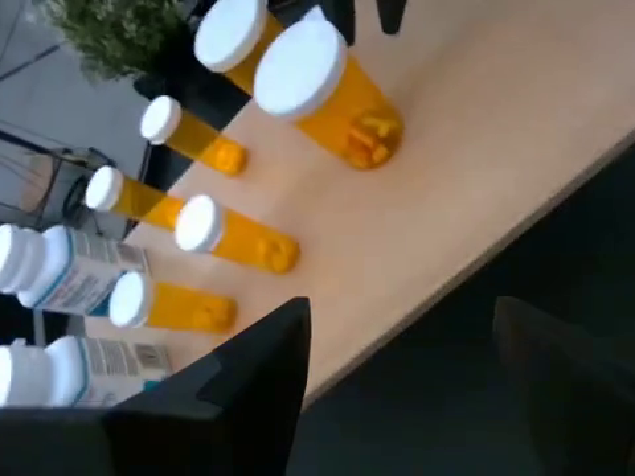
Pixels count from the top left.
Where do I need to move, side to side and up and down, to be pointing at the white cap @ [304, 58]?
left 3.5 centimetres / up 6.6 centimetres

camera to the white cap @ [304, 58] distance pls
17.9 centimetres

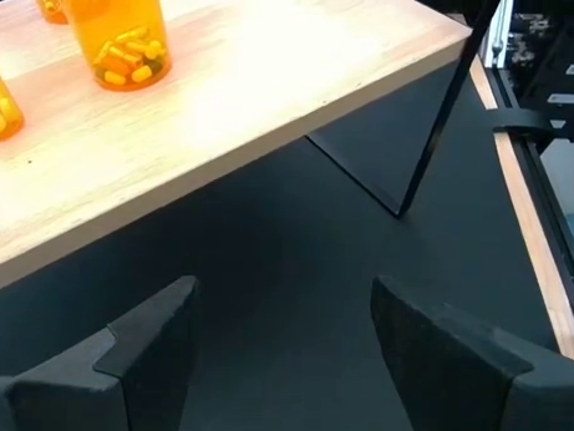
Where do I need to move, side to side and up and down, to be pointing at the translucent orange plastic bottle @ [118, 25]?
left 6.4 centimetres / up 7.8 centimetres

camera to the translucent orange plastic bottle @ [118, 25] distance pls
16.9 centimetres

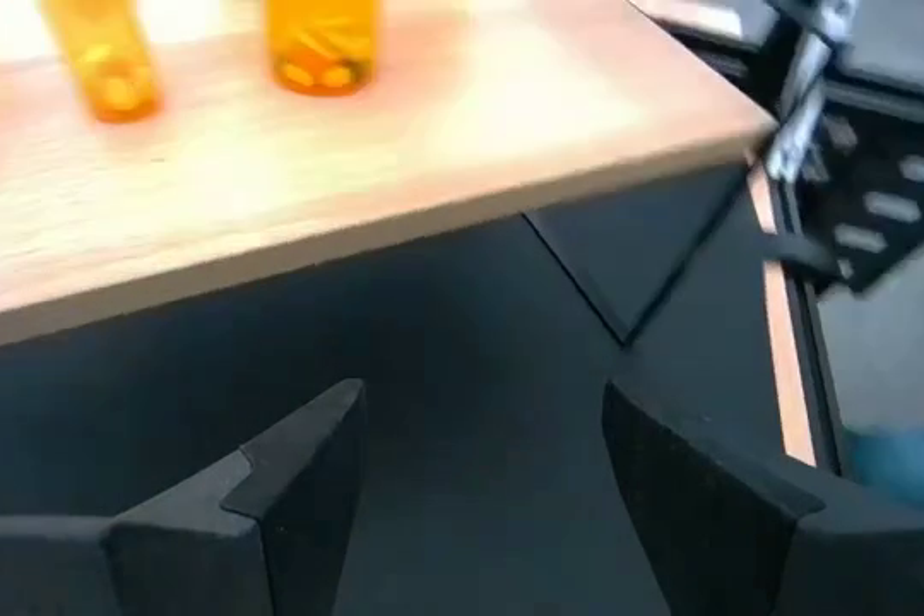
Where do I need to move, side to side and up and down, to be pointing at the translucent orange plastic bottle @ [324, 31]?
left 4.4 centimetres / up 8.0 centimetres

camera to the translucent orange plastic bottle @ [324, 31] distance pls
17.5 centimetres

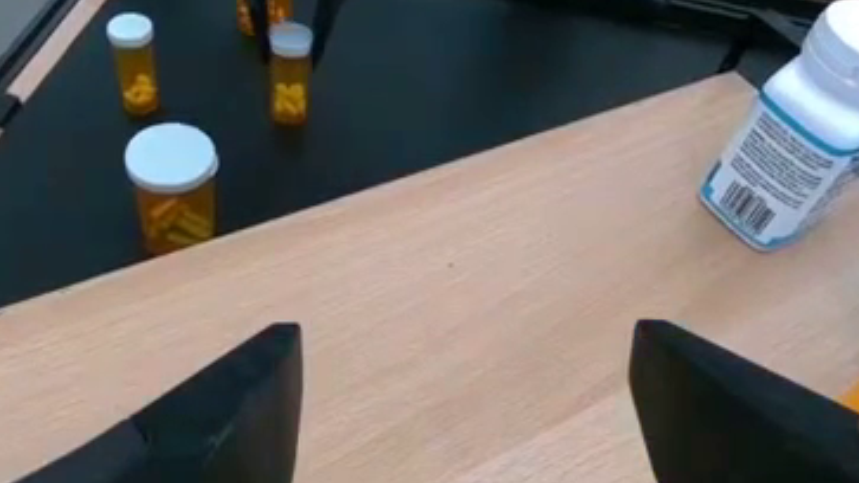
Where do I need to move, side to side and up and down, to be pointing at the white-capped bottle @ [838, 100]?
right 13.3 centimetres / up 0.5 centimetres

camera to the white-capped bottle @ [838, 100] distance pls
24.4 centimetres

